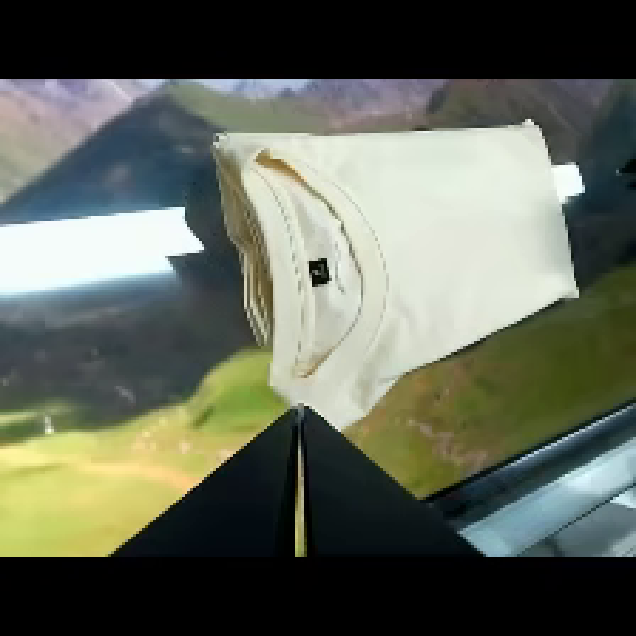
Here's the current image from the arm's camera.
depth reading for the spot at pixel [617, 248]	733 mm.
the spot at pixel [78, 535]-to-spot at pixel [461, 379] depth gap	188 mm.
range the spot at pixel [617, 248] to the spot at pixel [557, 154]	123 mm.
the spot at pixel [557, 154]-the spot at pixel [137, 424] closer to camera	The spot at pixel [137, 424].
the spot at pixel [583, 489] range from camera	619 mm.
